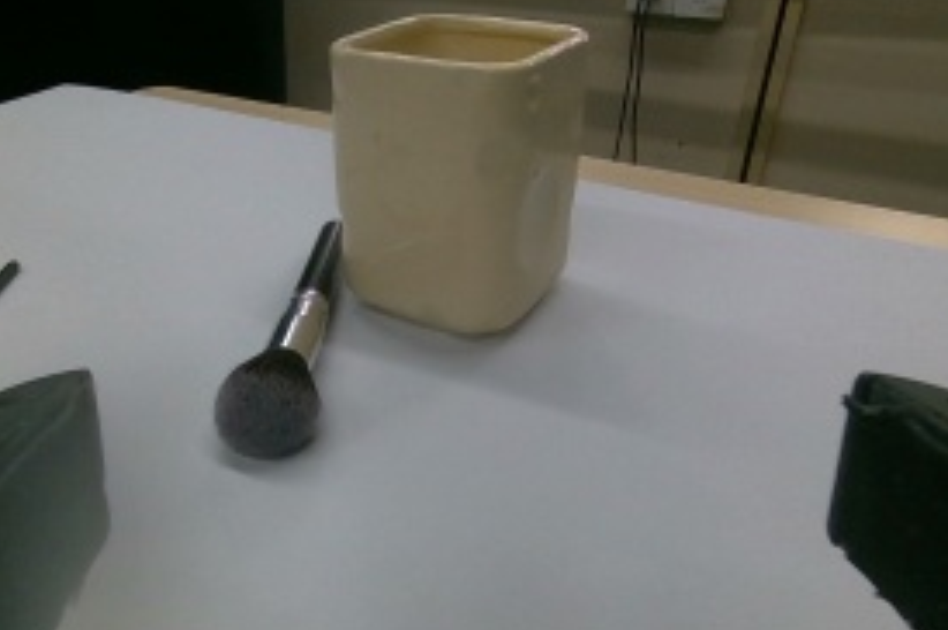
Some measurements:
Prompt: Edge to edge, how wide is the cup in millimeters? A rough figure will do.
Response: About 93 mm.

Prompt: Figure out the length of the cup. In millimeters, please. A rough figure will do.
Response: About 134 mm.

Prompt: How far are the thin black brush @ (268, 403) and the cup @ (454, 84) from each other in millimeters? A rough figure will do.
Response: About 121 mm.

